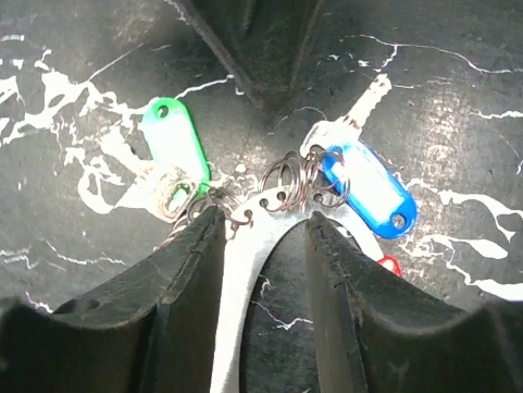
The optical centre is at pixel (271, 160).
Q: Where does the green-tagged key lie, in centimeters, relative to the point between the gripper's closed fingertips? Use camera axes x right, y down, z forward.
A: (-4.5, -3.3, 6.3)
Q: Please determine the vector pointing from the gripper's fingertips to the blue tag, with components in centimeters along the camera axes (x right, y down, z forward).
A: (4.9, -0.1, 5.0)
